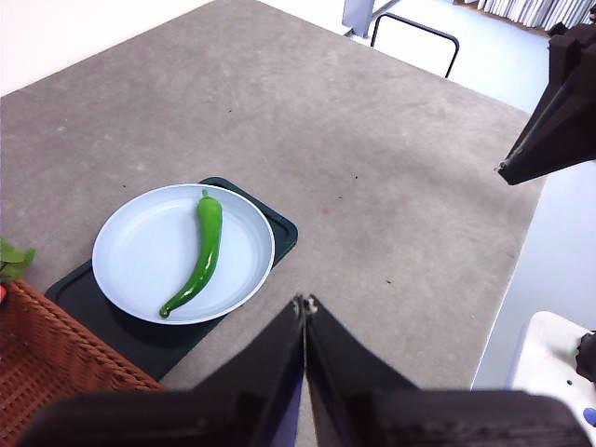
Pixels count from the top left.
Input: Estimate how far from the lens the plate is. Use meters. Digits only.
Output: 0.501
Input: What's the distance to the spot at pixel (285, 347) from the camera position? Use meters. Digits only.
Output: 0.095
